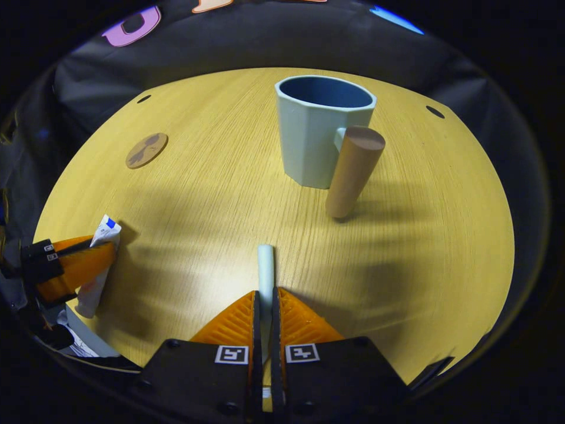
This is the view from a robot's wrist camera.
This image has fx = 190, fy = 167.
In this image, the depth of the pale green cup at x=316, y=138 is roughly 0.13 m.
Taking depth into account, the coaster at x=146, y=149 and the pale green cup at x=316, y=138 are 0.28 m apart.
Between the surface at x=257, y=158 and the pale toothbrush handle at x=265, y=265, the one closer to the camera is the pale toothbrush handle at x=265, y=265.
